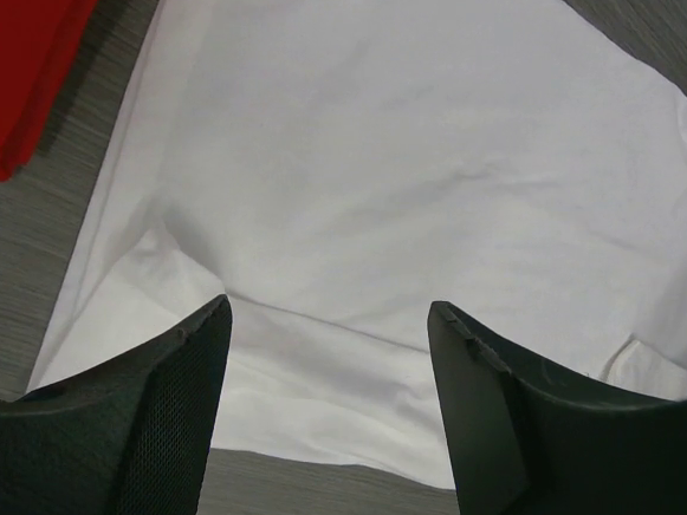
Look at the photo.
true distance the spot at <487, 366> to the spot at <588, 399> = 2.7 cm
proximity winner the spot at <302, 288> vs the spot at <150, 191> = the spot at <150, 191>
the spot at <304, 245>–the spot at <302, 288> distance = 2.9 cm
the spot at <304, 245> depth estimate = 28.7 cm
